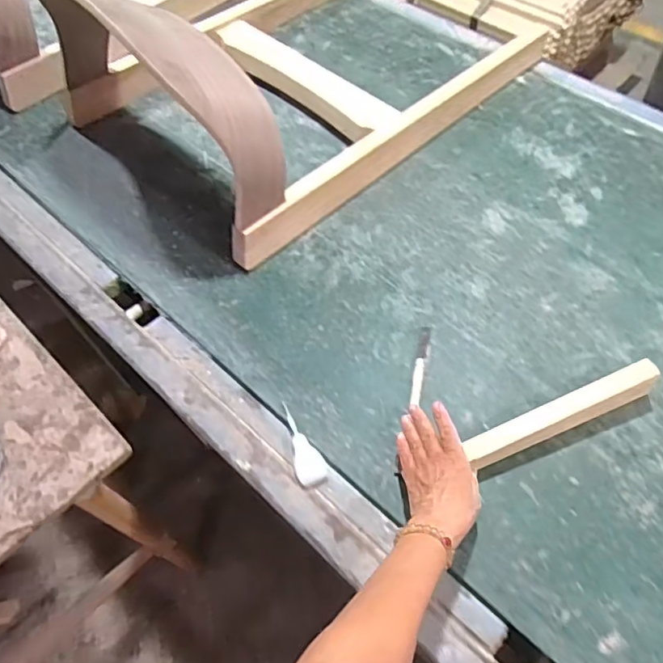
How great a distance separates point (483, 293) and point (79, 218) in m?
0.646

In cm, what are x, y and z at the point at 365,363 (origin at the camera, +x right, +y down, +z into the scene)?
(4.5, 4.3, 71.6)

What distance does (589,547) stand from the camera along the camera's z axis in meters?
0.547

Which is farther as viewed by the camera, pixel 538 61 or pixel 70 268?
pixel 538 61

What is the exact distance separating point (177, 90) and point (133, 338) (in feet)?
1.047

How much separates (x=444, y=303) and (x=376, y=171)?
0.259 m

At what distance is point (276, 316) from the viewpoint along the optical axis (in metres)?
0.773

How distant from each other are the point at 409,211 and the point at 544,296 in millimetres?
250

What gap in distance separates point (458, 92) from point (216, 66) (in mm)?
415

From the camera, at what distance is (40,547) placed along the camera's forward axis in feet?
4.321

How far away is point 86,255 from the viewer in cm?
88.9

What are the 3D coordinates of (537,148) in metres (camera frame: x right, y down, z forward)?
(0.342, -0.302, 0.904)

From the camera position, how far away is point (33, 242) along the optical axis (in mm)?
915

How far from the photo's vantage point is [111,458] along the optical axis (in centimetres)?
70.6

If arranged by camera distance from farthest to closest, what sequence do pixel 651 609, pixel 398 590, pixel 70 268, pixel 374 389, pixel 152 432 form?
pixel 152 432 > pixel 70 268 > pixel 374 389 > pixel 651 609 > pixel 398 590

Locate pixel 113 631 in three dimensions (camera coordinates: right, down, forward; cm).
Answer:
(-46.0, 64.0, 117.1)

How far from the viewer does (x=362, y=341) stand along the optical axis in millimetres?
734

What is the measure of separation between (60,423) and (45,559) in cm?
76.6

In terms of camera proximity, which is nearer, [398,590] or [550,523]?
[398,590]

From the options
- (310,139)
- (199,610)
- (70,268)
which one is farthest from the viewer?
(199,610)

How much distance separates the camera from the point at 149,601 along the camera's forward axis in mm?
1187

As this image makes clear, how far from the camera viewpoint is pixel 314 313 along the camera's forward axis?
0.768m

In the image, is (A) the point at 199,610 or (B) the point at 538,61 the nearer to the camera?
(B) the point at 538,61
